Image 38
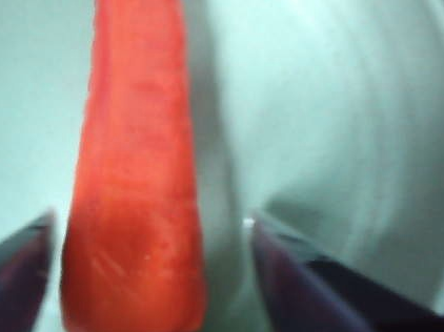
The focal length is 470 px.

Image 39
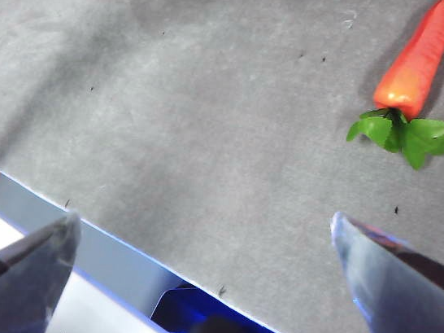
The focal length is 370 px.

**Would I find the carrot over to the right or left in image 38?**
Left

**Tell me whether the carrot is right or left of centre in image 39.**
Right

